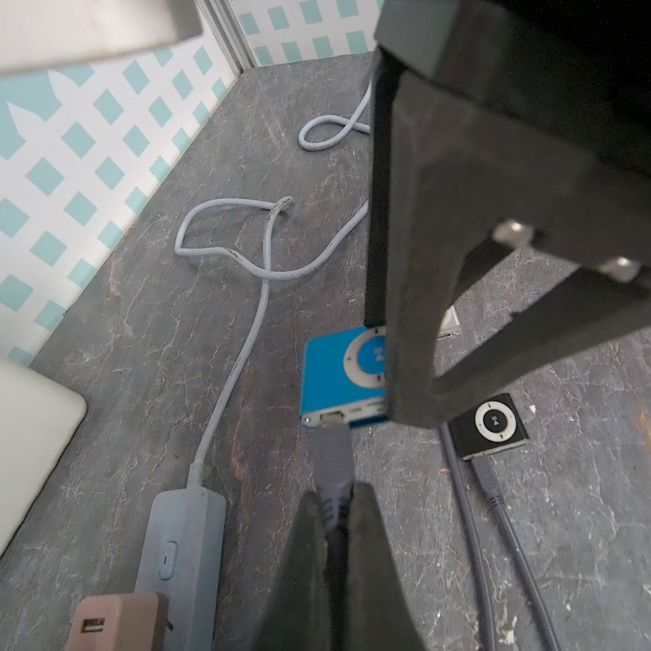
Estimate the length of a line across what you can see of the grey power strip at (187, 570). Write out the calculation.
Physical span ≈ 4.9 cm
Opposite edges: (139, 566), (218, 574)
Apparent span = √((218 − 139)² + (574 − 566)²) = 79 px
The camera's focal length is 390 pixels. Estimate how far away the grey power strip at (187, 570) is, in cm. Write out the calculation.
Distance = focal length × physical span ÷ apparent span = 390 × 4.9 ÷ 79 = 24.2 cm
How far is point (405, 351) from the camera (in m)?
0.088
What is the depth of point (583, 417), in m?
0.233
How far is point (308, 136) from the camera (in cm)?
48.2
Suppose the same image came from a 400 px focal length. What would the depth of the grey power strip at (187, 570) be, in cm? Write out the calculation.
Distance = focal length × physical span ÷ apparent span = 400 × 4.9 ÷ 79 = 24.8 cm
